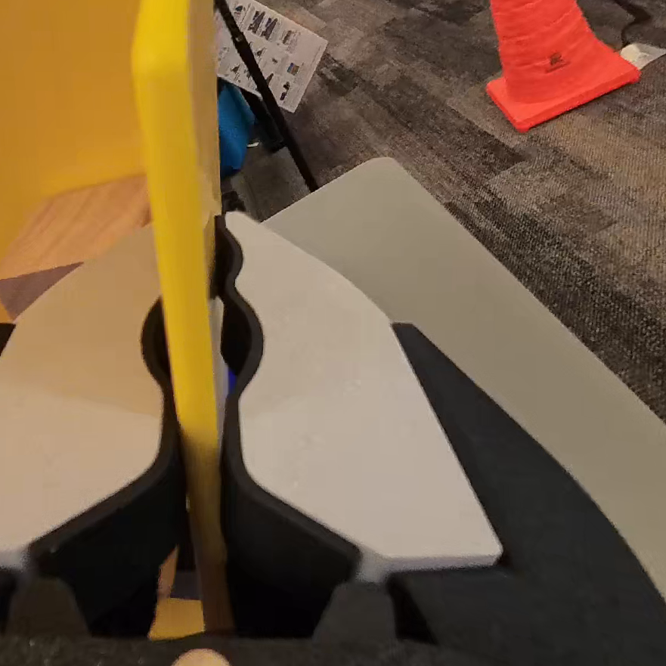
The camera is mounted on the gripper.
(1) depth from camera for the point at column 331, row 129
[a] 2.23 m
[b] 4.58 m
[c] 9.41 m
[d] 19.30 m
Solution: a
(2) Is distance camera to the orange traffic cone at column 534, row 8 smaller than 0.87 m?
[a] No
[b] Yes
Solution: a
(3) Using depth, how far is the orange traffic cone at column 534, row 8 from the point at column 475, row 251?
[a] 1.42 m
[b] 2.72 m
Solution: a
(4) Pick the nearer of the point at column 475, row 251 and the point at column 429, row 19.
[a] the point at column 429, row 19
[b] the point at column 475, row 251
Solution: b
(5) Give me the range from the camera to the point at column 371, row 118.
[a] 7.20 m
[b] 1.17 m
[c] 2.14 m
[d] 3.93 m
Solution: c
